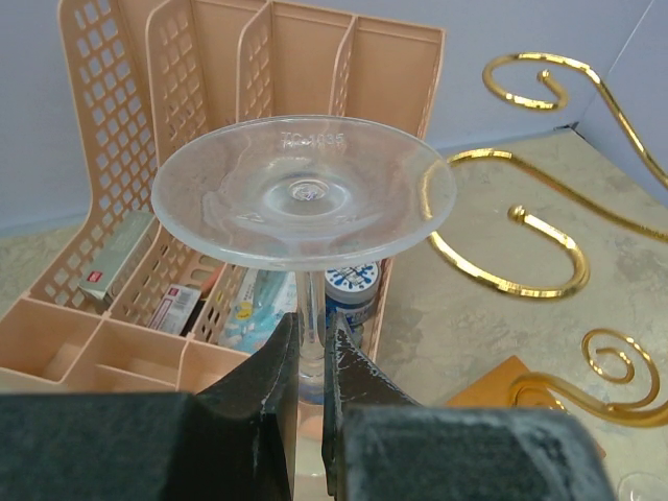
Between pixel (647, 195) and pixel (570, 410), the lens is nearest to pixel (570, 410).
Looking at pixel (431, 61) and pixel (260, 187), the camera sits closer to pixel (260, 187).
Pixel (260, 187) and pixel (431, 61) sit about 32.9 cm from each other.
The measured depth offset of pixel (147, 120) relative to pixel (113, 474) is 45.3 cm.
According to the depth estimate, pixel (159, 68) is 35.7 cm from the camera.
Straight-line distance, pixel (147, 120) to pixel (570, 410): 57.9 cm.
